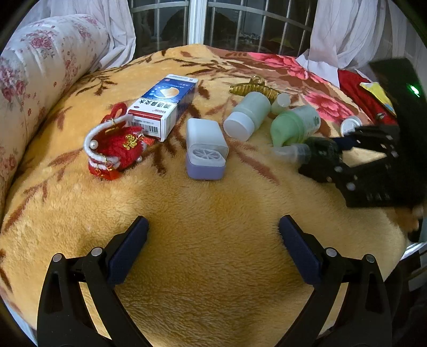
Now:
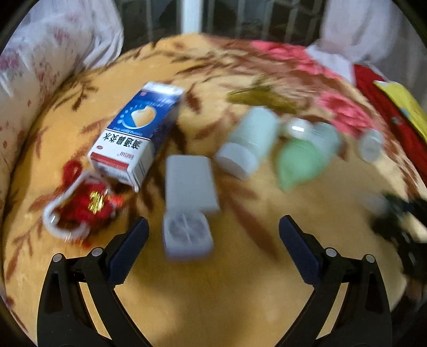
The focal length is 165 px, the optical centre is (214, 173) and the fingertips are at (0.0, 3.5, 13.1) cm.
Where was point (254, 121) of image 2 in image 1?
[253, 99]
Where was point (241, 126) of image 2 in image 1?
[243, 102]
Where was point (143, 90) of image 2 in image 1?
[166, 78]
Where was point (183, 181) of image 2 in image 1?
[201, 131]
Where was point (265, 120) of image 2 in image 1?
[261, 99]
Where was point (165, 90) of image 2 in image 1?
[184, 79]
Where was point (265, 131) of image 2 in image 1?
[262, 107]
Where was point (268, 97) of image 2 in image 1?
[263, 89]
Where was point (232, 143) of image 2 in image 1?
[236, 111]
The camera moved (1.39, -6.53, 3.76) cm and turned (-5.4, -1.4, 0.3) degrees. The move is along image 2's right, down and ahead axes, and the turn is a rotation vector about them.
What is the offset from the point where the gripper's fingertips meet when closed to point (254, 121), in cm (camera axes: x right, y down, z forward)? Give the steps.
In image 1: (253, 99)
Lens distortion: too large to triangulate
Depth ~ 14.5 cm
Right of the camera ~ 3.7 cm
Down from the camera ~ -4.9 cm
From the fingertips = (right, down, depth) - fingertips = (3.7, -4.9, 14.5) - (0.0, 3.5, 13.1) = (3.7, -8.4, 1.4) cm
Between the fingers? no
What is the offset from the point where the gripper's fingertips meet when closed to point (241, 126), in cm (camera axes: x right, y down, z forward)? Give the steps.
In image 1: (243, 102)
Lens distortion: too large to triangulate
Depth ~ 14.5 cm
Right of the camera ~ 2.5 cm
Down from the camera ~ -4.3 cm
From the fingertips = (right, down, depth) - fingertips = (2.5, -4.3, 14.5) - (0.0, 3.5, 13.1) = (2.5, -7.8, 1.4) cm
Between the fingers? no
